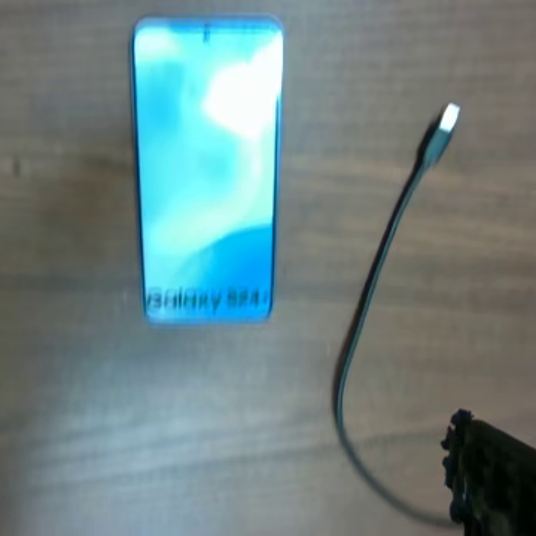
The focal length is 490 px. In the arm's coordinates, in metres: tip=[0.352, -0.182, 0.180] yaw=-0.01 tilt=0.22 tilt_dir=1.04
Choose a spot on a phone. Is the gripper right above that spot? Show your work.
Phone: pixel (207, 60)
Spot straight below the gripper: (186, 243)
Offset right in the picture ≈ 0.011 m
Offset up in the picture ≈ 0.094 m
Picture right, in the arm's axes = (cos(yaw), sin(yaw)) = (cos(-0.01), sin(-0.01)) = (1.000, -0.010)
Picture up, in the arm's axes = (-sin(yaw), cos(yaw)) = (0.010, 1.000)
Move = offset right × picture right + offset up × picture up = 0.011 × (1.000, -0.010) + 0.094 × (0.010, 1.000) = (0.012, 0.094) m
New position = tip + move = (0.352, -0.182) + (0.012, 0.094) = (0.364, -0.088) m
Length of the move = √(0.012² + 0.094²) = 0.095 m
Lined up (within 0.02 m)? 0.095 ≥ 0.02, so no
